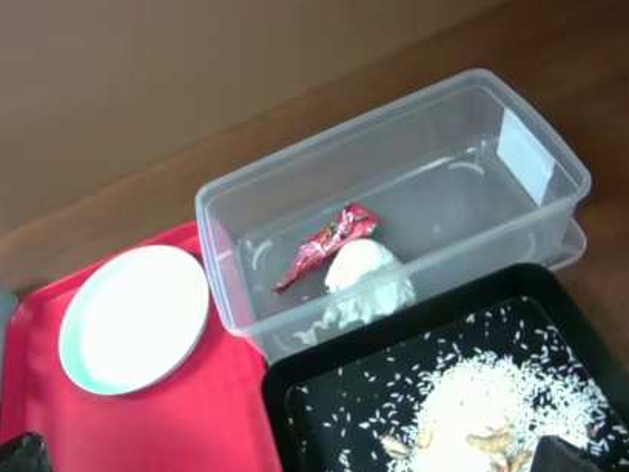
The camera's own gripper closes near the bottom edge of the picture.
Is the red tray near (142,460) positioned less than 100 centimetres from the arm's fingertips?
yes
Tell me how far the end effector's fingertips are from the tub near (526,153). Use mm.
around 450 millimetres
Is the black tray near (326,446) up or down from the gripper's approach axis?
down
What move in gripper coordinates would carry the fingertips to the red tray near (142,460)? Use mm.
left: 143 millimetres, down: 288 millimetres, forward: 287 millimetres
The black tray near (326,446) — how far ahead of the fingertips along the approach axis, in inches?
around 10.2 inches
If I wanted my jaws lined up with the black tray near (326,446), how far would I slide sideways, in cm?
right: 2.9 centimetres
